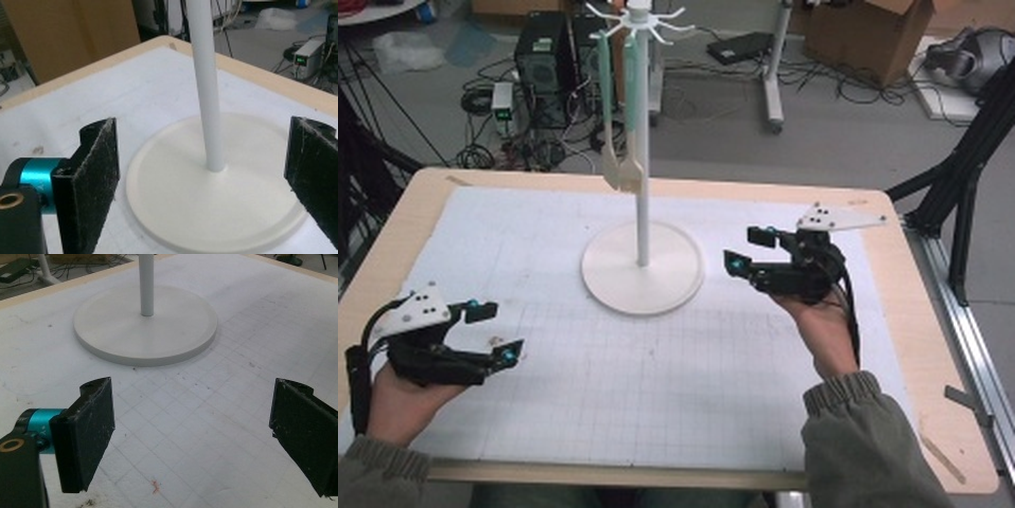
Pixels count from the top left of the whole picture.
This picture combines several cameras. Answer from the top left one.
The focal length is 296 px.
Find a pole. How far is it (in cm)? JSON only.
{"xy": [204, 67], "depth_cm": 25.3}
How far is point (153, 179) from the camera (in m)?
0.334
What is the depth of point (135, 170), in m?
0.351
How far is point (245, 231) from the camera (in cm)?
26.3
